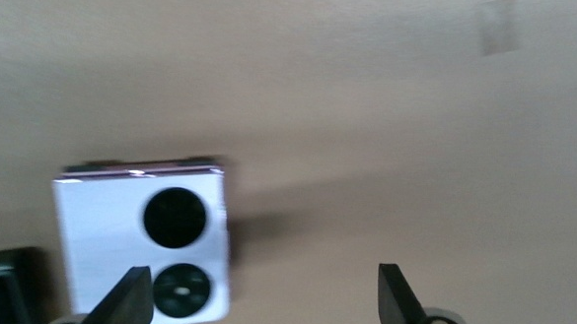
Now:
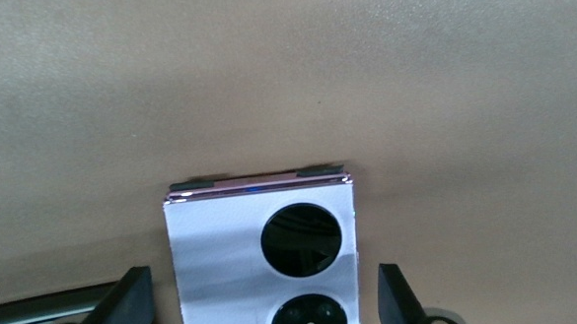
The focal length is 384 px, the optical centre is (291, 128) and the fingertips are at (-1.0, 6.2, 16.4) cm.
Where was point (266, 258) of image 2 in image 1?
[145, 231]
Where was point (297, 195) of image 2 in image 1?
[172, 180]
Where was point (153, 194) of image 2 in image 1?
[49, 173]
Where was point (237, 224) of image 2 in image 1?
[120, 202]
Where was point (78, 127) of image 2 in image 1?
out of view
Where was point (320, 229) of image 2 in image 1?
[190, 209]
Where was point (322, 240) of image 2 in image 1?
[191, 218]
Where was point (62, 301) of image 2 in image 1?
out of view
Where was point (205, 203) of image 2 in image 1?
[93, 183]
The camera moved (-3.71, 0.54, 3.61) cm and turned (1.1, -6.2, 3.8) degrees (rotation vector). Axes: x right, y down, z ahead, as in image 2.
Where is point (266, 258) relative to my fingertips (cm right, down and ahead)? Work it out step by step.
Match in image 1: (145, 231)
Lens distortion: small
Corrected for the turn = (145, 231) rotated by (-1.1, 6.2, -3.8) degrees = (197, 243)
Disparity in x = 197 − 266 = -69 px
Pixels from centre = 197 − 291 = -94 px
Depth = (focal length × move right − pixels from centre × move ahead) / disparity = (384 × (-3.71) − (-94) × 3.61) / (-69) = (-1424.64 − (-339.34)) / (-69) = -1085.3 / (-69) = 15.7 cm
Right of the camera = (x − centre x) × depth / focal length = (266 − 291) × 15.7 / 384 = -1.0 cm
Down from the camera = (y − centre y) × depth / focal length = (258 − 128) × 15.7 / 384 = 5.3 cm
From the fingertips = (right, down, depth) − fingertips = (-1.0, 5.3, 15.7) − (-1.0, 6.2, 16.4) = (0.0, -0.9, -0.7) cm
If I closed now, would that point be between the fingertips? yes
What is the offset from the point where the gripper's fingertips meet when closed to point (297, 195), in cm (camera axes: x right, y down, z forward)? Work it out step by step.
Match in image 1: (172, 180)
Lens distortion: small
Corrected for the turn = (172, 180) rotated by (-1.1, 6.2, -3.8) degrees = (220, 192)
Disparity in x = 220 − 297 = -77 px
Pixels from centre = 220 − 291 = -71 px
Depth = (focal length × move right − pixels from centre × move ahead) / disparity = (384 × (-3.71) − (-71) × 3.61) / (-77) = (-1424.64 − (-256.31)) / (-77) = -1168.33 / (-77) = 15.2 cm
Right of the camera = (x − centre x) × depth / focal length = (297 − 291) × 15.2 / 384 = 0.2 cm
Down from the camera = (y − centre y) × depth / focal length = (195 − 128) × 15.2 / 384 = 2.7 cm
From the fingertips = (right, down, depth) − fingertips = (0.2, 2.7, 15.2) − (-1.0, 6.2, 16.4) = (1.2, -3.5, -1.2) cm
If I closed now, would that point be between the fingertips? no
